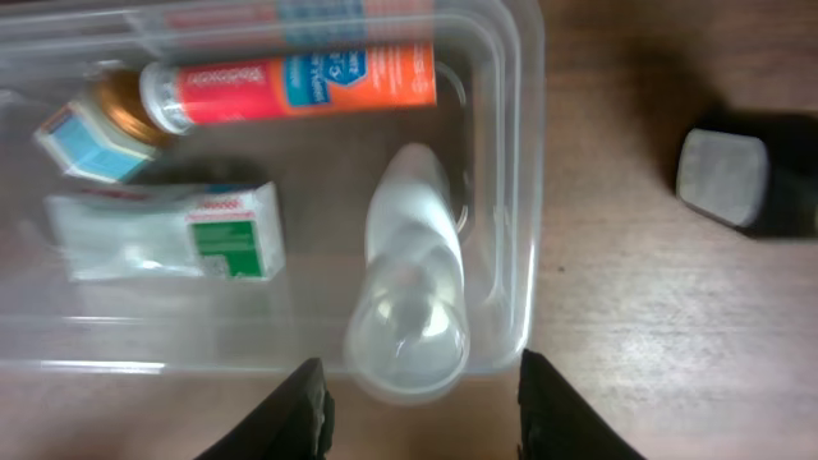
- fingertips to the container at (151, 326): 26.2 cm
